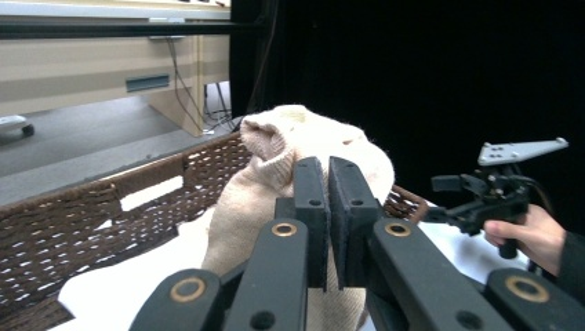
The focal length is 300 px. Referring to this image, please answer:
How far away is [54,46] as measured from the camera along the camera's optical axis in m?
1.14

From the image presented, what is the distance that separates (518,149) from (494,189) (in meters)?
0.06

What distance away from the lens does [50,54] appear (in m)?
1.15

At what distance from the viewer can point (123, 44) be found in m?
1.32

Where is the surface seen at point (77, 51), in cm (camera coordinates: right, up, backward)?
(-87.5, 46.5, -120.8)

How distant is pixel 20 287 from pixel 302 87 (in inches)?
59.08

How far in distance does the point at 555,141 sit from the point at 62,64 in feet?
5.05

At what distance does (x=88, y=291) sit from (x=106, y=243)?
5.1 centimetres

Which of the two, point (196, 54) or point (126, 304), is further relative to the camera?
point (196, 54)

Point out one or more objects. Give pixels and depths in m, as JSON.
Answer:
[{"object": "basket wall", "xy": [84, 207], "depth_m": 0.300}]

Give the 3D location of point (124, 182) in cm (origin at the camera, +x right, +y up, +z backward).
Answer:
(-18.1, -1.8, -32.1)

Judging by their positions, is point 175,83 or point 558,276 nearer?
point 558,276

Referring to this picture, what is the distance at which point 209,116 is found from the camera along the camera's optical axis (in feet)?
6.28

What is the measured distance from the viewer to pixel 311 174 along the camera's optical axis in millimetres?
97

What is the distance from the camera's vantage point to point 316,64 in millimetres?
1535

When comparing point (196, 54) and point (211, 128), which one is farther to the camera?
point (211, 128)

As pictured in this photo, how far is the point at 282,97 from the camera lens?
65.69 inches

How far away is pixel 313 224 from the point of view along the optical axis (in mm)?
80
